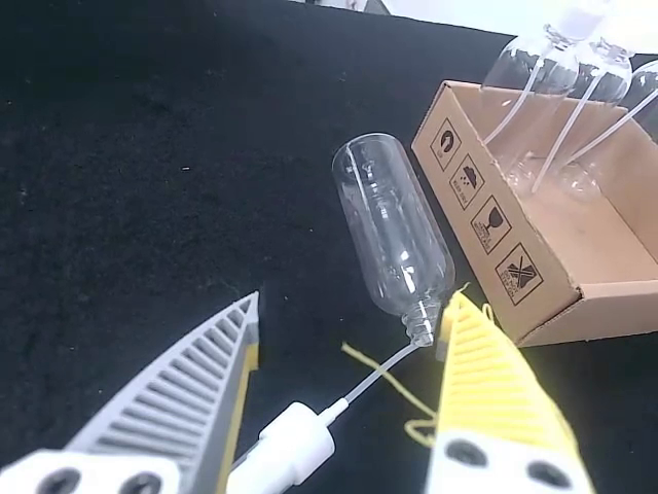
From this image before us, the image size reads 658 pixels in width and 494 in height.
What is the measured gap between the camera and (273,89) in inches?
12.24

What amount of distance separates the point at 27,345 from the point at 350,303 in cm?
13.1

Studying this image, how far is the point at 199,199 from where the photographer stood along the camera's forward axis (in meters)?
0.235

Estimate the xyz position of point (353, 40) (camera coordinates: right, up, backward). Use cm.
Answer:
(3.0, 16.2, -38.1)

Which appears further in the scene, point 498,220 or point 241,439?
point 498,220

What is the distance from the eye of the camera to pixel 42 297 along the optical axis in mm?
183

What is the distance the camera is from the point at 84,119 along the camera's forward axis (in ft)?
0.812

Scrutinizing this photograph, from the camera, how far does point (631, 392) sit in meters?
0.234

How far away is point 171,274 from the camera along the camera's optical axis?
0.205 m

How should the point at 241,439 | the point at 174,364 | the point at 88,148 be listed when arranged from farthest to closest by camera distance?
1. the point at 88,148
2. the point at 241,439
3. the point at 174,364

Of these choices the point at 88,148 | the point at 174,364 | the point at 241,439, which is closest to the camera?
the point at 174,364

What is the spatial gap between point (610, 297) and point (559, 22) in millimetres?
144

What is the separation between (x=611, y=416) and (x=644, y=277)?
12.7cm

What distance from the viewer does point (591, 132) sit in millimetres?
321

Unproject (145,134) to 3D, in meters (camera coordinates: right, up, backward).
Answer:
(-0.092, 0.057, -0.253)

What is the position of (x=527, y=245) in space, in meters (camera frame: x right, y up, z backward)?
(0.101, -0.003, -0.224)

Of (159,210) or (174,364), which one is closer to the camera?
(174,364)

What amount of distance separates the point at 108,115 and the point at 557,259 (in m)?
0.236

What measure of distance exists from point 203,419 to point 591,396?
0.215 m

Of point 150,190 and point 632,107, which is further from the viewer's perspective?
point 632,107

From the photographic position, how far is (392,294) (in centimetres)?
21.0

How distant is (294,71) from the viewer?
1.084ft

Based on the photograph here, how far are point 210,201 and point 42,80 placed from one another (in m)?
0.119
